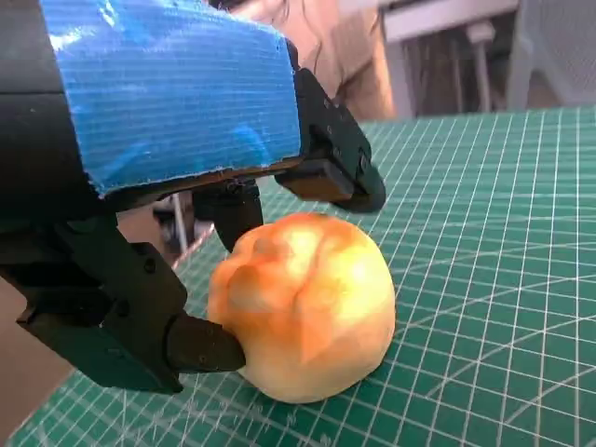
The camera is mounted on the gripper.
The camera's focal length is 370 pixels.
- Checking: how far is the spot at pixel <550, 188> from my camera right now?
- 19.2 cm.
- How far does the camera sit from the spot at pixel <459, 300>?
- 15.6 cm.
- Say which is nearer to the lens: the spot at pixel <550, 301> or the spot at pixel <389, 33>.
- The spot at pixel <550, 301>.
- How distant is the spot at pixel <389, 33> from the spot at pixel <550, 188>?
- 88.3 cm.
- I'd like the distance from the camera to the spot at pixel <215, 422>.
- 14.5 cm.
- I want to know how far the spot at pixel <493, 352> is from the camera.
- 13.4 cm.
